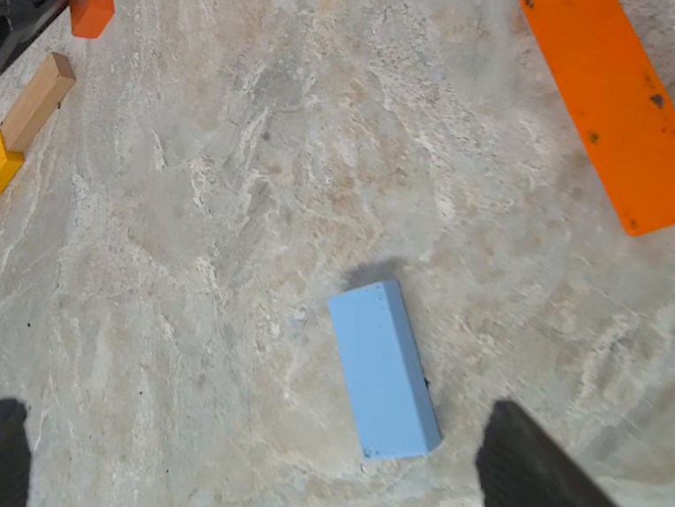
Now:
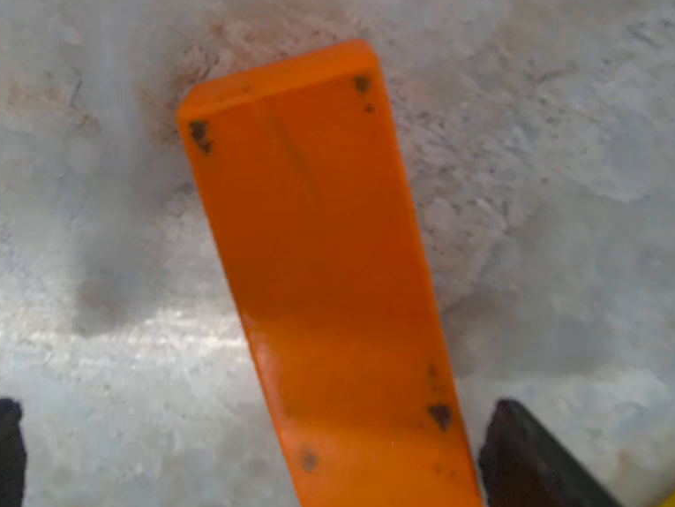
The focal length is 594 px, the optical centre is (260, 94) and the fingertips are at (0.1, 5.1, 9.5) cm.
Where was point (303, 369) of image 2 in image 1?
[585, 89]
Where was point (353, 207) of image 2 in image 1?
[595, 15]
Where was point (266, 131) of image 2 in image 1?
out of view
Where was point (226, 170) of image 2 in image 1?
[539, 13]
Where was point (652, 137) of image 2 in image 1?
out of view
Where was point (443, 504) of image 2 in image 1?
[672, 152]
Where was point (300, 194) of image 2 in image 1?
[572, 16]
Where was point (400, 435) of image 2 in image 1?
[638, 114]
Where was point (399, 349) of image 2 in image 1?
[629, 72]
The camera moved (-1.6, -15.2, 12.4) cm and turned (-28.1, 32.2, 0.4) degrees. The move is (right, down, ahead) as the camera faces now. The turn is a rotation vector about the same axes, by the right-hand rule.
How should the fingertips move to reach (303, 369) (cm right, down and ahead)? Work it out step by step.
Same point in image 1: (585, 89)
Lens distortion: small
Corrected for the turn = (585, 89) rotated by (28.1, -32.2, -0.4) degrees = (232, -216)
Disparity in y = -216 - 369 = -585 px
Pixels from centre = -216 - 94 = -310 px
Depth = (focal length · move down - pixels from centre · move ahead) / disparity = (594 · (-15.2) - (-310) · 12.4) / (-585) = (-9028.8 - (-3844)) / (-585) = -5184.8 / (-585) = 8.9 cm
Right of the camera ≈ 0.7 cm
Down from the camera ≈ 3.8 cm
Offset = (right, down, depth) - fingertips = (0.7, 3.8, 8.9) - (0.1, 5.1, 9.5) = (0.6, -1.3, -0.6) cm
Between the fingers? maybe
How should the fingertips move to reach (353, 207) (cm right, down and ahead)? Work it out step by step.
Same point in image 1: (595, 15)
Lens distortion: small
Corrected for the turn = (595, 15) rotated by (28.1, -32.2, -0.4) degrees = (249, -301)
Disparity in y = -301 - 207 = -508 px
Pixels from centre = -301 - 94 = -395 px
Depth = (focal length · move down - pixels from centre · move ahead) / disparity = (594 · (-15.2) - (-395) · 12.4) / (-508) = (-9028.8 - (-4898)) / (-508) = -4130.8 / (-508) = 8.1 cm
Right of the camera = (x - centre x) · depth / focal length = (353 - 260) · 8.1 / 594 = 1.3 cm
Down from the camera = (y - centre y) · depth / focal length = (207 - 94) · 8.1 / 594 = 1.5 cm
Offset = (right, down, depth) - fingertips = (1.3, 1.5, 8.1) - (0.1, 5.1, 9.5) = (1.2, -3.6, -1.4) cm
Between the fingers? no
